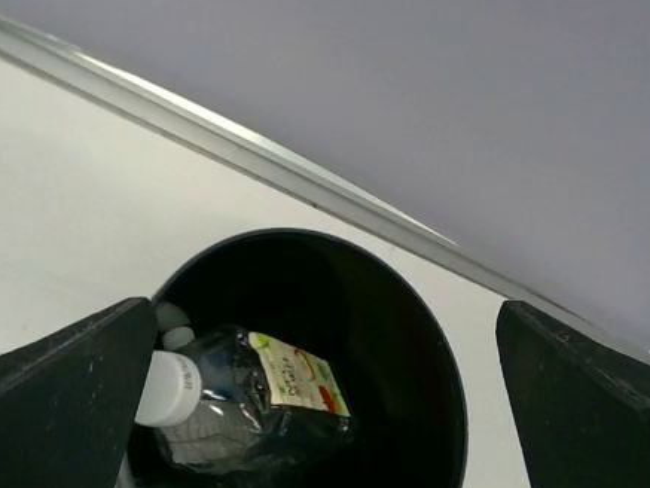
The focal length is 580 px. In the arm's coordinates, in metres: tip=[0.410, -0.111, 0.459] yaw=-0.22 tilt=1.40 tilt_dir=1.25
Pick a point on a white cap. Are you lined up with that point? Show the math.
White cap: pixel (173, 380)
Going straight down, the gripper lands at: (149, 427)
Error right in the picture ≈ 0.005 m
Error up in the picture ≈ 0.023 m
Picture right, in the arm's axes = (cos(yaw), sin(yaw)) = (cos(-0.22), sin(-0.22)) = (0.976, -0.218)
Picture up, in the arm's axes = (-sin(yaw), cos(yaw)) = (0.218, 0.976)
Move = error right * picture right + error up * picture up = 0.005 * (0.976, -0.218) + 0.023 * (0.218, 0.976) = (0.010, 0.021) m
Target = tip + move = (0.410, -0.111) + (0.010, 0.021) = (0.420, -0.090) m
Distance to move = sqrt(0.010^2 + 0.021^2) = 0.023 m
Lined up (within 0.02 m)? 0.023 >= 0.02, so no
